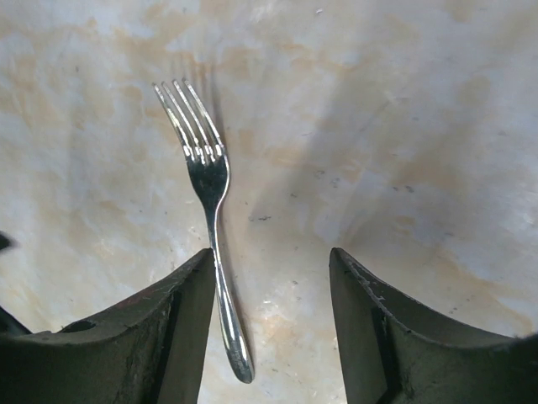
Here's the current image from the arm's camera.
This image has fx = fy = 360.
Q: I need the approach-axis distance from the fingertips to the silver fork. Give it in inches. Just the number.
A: 1.8
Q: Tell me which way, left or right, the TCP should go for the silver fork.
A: left
